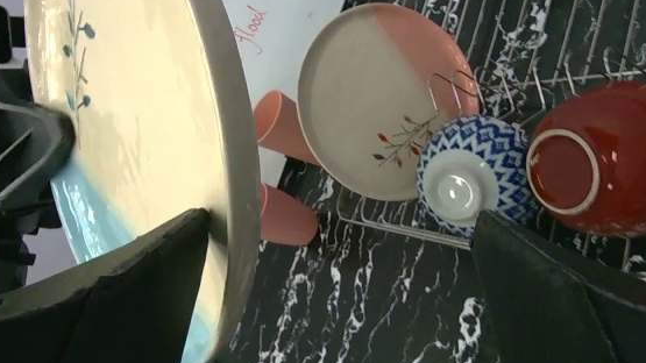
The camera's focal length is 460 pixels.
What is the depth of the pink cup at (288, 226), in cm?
69.0
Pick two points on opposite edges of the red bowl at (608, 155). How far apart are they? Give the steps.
Real size ≈ 10.7 cm
Edges: (593, 232), (621, 81)
Size in pixels = √((621 - 593)² + (232 - 81)²) = 154 px
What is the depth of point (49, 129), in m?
0.24
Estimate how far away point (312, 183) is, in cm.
74.0
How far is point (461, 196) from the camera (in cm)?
37.5
